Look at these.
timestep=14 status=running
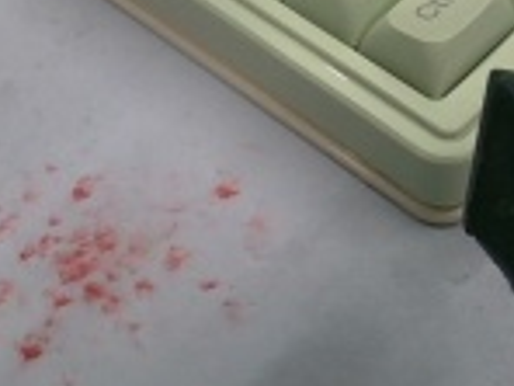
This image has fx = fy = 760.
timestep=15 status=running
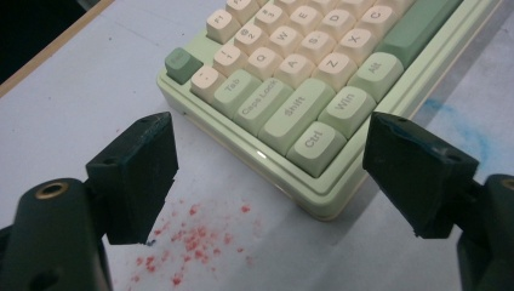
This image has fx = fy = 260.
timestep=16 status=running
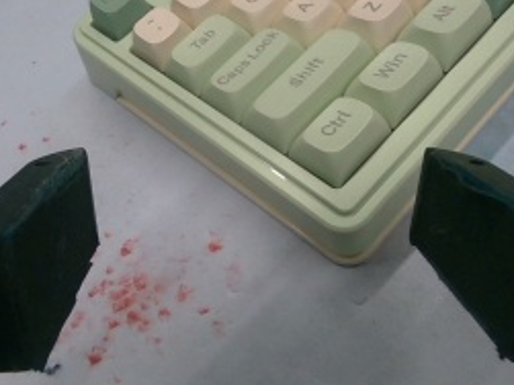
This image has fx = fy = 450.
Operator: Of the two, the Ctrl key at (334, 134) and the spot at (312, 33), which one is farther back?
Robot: the spot at (312, 33)
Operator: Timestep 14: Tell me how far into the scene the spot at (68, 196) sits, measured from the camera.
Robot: approx. 6.4 in
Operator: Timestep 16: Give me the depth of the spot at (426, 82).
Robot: approx. 4.9 in
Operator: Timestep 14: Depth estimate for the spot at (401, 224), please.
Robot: approx. 5.8 in
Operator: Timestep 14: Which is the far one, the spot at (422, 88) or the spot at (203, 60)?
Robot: the spot at (203, 60)
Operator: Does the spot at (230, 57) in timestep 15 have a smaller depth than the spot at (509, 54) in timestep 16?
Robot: no
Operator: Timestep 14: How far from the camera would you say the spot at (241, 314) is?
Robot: approx. 5.6 in
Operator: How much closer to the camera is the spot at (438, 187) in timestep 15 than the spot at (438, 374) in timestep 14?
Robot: 2.4 in
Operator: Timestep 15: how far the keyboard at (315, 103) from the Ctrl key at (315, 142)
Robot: approx. 0.8 in
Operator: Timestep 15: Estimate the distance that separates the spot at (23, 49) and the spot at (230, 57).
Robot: approx. 65.5 in
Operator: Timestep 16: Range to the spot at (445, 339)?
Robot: approx. 4.4 in
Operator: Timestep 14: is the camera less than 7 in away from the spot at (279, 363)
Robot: yes
